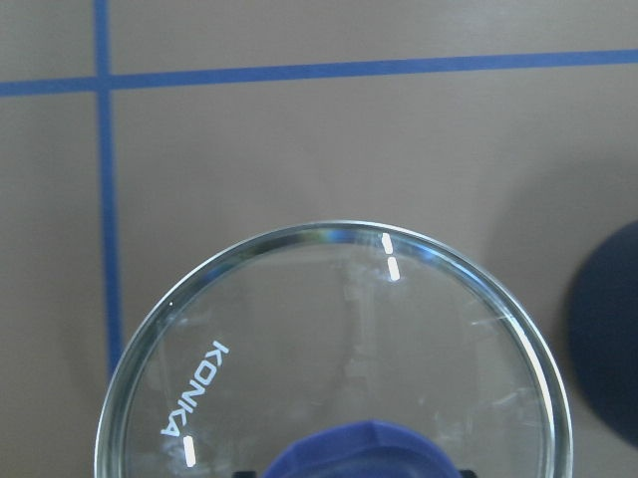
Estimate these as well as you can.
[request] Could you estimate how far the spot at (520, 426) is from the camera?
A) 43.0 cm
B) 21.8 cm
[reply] B
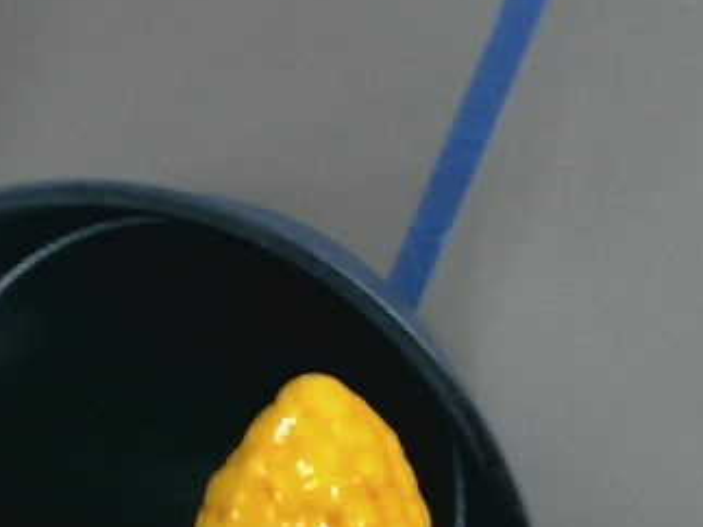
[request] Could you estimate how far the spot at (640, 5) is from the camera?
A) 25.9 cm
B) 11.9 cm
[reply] A
